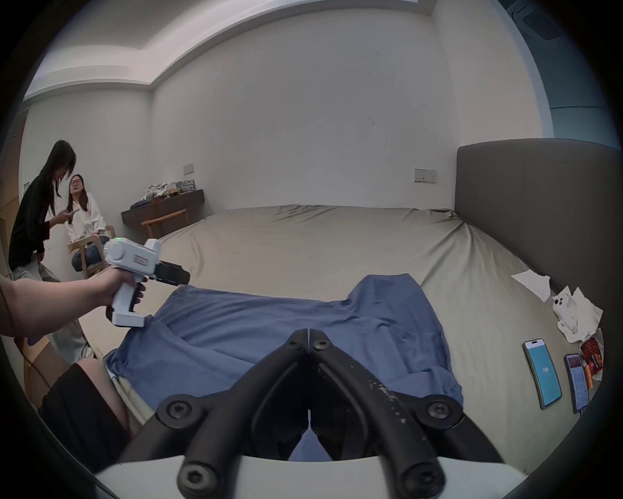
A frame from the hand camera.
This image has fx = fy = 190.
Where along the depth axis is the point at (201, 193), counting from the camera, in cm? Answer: Approximately 165 centimetres.
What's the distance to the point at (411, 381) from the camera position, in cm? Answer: Estimated at 20 centimetres.
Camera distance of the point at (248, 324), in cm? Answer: About 34 centimetres.
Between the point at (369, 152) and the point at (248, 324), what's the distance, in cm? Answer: Estimated: 131 centimetres.
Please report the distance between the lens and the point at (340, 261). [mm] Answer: 594 millimetres from the camera.
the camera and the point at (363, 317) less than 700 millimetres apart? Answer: yes
